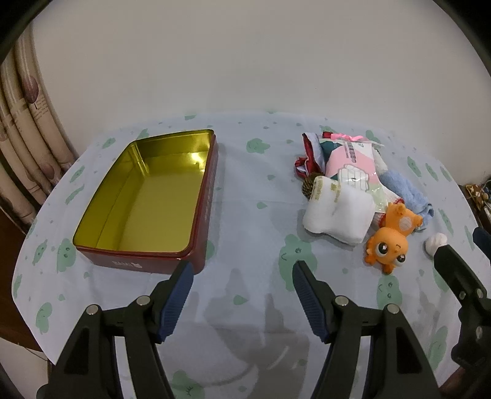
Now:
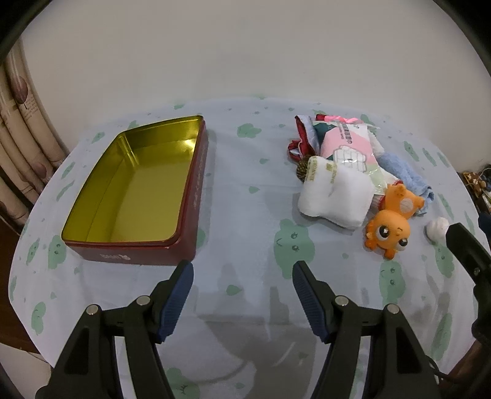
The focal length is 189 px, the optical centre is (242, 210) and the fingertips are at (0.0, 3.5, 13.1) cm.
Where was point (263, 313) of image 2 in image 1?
[267, 322]
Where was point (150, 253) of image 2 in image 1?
[162, 263]
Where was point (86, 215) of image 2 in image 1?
[97, 221]
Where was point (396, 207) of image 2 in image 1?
[396, 225]
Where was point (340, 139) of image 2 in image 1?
[345, 158]
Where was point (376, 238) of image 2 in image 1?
[375, 254]
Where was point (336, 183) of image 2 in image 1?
[340, 203]
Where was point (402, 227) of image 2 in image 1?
[400, 244]
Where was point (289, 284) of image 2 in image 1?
[292, 294]
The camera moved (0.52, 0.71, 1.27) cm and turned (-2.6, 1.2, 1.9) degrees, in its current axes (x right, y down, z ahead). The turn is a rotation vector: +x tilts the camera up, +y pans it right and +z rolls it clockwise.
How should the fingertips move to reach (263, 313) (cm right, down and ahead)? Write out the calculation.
Match in image 1: (267, 322)
Lens distortion: too large to triangulate
Depth ≈ 15.1 cm
Right of the camera ≈ 1.9 cm
Down from the camera ≈ 9.2 cm
From the fingertips = (right, down, depth) − fingertips = (1.9, 9.2, 15.1) − (0.0, 3.5, 13.1) = (1.9, 5.7, 2.0) cm
Between the fingers? no
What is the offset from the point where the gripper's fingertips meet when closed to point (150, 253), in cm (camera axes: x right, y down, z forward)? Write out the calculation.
Match in image 1: (162, 263)
Lens distortion: too large to triangulate
Depth ≈ 15.6 cm
Right of the camera ≈ -8.5 cm
Down from the camera ≈ 3.9 cm
From the fingertips = (right, down, depth) − fingertips = (-8.5, 3.9, 15.6) − (0.0, 3.5, 13.1) = (-8.5, 0.4, 2.5) cm
Between the fingers? no
